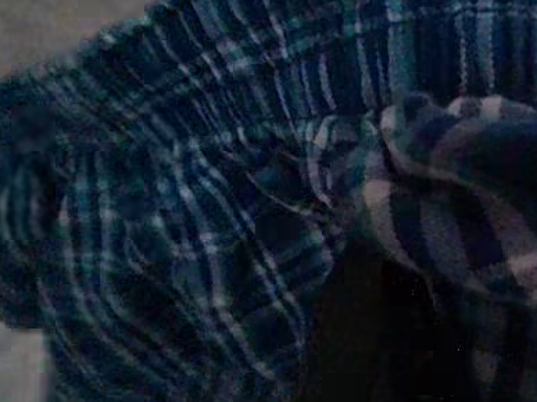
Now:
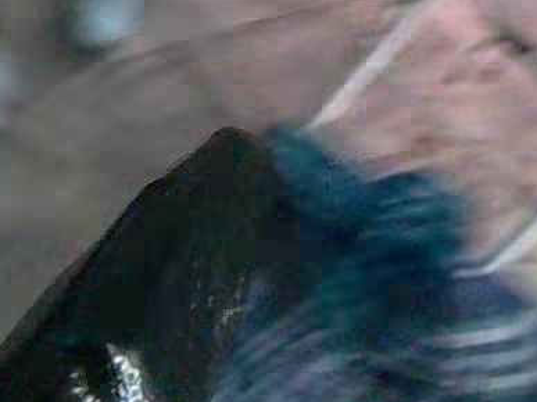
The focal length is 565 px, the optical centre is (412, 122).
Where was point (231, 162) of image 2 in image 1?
on the gripper
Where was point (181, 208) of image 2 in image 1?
on the gripper
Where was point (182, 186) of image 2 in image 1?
on the gripper
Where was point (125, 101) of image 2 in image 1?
out of view
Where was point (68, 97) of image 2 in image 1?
out of view
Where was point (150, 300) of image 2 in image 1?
on the gripper
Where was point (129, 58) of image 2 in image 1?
out of view
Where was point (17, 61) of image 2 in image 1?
out of view
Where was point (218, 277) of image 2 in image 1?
on the gripper
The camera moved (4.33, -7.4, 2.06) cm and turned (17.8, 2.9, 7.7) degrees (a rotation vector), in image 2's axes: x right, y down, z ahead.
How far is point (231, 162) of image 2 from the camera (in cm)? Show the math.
In image 1: it moves with the camera, so can't triangulate
Depth ≈ 8.6 cm
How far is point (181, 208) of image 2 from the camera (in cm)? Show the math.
In image 1: it moves with the camera, so can't triangulate
Depth ≈ 7.1 cm
